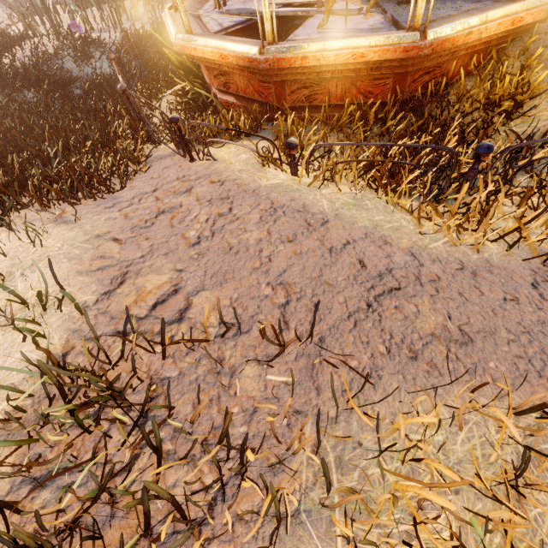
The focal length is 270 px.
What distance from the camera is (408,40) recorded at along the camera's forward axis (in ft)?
11.1

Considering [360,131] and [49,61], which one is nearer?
[360,131]

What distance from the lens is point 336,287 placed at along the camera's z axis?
2.16 meters

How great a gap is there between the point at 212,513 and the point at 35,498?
946 mm

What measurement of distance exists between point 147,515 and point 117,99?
9147 millimetres

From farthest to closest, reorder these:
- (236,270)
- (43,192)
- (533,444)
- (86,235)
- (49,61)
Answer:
(49,61), (43,192), (86,235), (236,270), (533,444)

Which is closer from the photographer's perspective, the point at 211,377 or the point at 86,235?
the point at 211,377

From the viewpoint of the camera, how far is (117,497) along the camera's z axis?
4.67 ft

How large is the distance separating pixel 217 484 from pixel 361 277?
5.41 feet

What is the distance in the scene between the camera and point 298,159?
3.43 meters

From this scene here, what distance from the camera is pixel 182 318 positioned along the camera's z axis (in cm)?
213

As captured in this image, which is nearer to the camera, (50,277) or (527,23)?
(50,277)

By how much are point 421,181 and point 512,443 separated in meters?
2.56

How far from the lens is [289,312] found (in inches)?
81.3

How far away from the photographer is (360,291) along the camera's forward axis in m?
2.11

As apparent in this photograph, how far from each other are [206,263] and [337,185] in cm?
202

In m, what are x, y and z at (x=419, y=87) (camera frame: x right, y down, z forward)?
(2.12, -2.72, 4.00)

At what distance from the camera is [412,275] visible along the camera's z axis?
222 centimetres

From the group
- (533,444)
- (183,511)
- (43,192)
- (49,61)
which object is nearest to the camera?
(183,511)

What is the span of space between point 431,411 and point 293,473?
0.82m

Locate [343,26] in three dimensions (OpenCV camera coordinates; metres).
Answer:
(1.08, -3.84, 4.25)

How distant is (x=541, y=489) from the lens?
1274mm

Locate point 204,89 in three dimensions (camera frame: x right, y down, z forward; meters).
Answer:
(-1.57, -4.16, 6.17)
